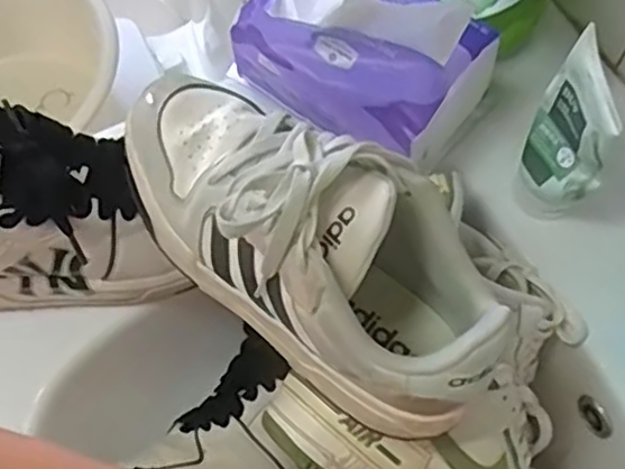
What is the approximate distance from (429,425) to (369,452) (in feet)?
0.157

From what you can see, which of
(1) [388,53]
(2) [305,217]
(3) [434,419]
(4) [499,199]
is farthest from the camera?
(4) [499,199]

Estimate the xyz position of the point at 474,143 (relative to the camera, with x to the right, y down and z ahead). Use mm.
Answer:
(114, -65, 519)

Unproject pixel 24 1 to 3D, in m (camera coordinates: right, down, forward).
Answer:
(-0.408, -0.330, 1.001)

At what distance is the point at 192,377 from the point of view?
0.504 m

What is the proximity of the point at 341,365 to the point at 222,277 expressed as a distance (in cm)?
8.5

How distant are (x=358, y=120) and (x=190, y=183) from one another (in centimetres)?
13.0

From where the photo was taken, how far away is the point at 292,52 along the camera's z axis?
1.520ft

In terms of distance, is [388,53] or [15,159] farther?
[388,53]

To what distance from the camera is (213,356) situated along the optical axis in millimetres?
519

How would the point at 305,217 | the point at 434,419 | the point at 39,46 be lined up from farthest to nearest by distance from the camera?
the point at 39,46, the point at 434,419, the point at 305,217

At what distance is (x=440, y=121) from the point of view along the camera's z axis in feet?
1.517

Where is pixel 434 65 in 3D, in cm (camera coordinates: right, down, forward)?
(7.3, -10.2, 44.0)

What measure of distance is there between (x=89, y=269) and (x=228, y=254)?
0.343ft

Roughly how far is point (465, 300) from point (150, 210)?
6.86 inches

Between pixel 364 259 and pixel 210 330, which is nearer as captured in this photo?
pixel 364 259

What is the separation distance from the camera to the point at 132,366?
1.591ft

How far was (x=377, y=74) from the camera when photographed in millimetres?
450

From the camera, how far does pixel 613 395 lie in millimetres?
462

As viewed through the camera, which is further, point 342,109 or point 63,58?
point 63,58

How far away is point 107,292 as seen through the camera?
0.450 metres

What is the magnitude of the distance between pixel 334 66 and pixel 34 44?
2.418 ft

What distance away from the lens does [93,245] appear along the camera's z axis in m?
0.416
